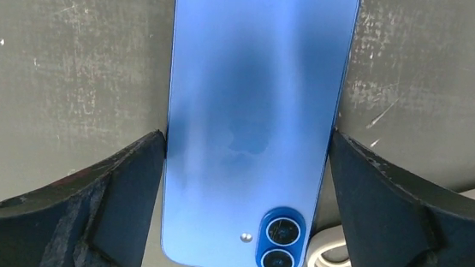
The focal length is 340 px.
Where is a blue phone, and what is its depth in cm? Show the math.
Pixel: (264, 26)
Endpoints: (169, 103), (332, 126)
Apparent size = sqrt((332 - 169)^2 + (126 - 103)^2) = 165 px
Real size: about 7.0 cm
Distance = focal length * real size / apparent size = 340 * 7.0 / 165 = 14.4 cm
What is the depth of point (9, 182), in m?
0.166
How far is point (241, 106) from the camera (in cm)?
14.1
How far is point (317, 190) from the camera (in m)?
0.150
